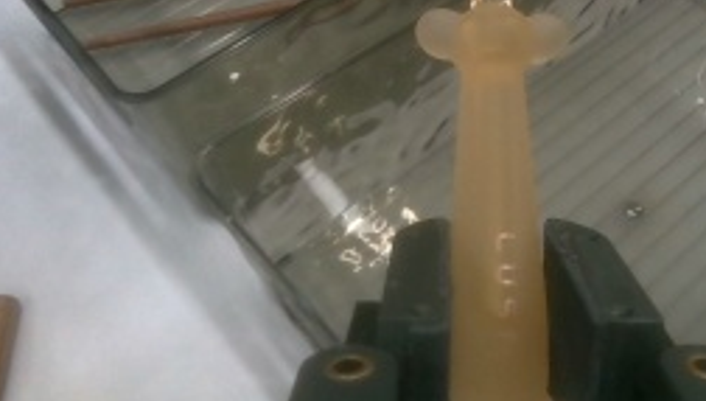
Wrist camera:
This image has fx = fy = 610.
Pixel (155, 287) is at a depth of 24.1 centimeters.
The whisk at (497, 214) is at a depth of 8.2 centimeters.
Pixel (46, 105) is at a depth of 29.2 centimeters.
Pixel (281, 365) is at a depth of 22.0 centimeters.
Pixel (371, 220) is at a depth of 24.3 centimeters.
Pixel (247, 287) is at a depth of 23.7 centimeters.
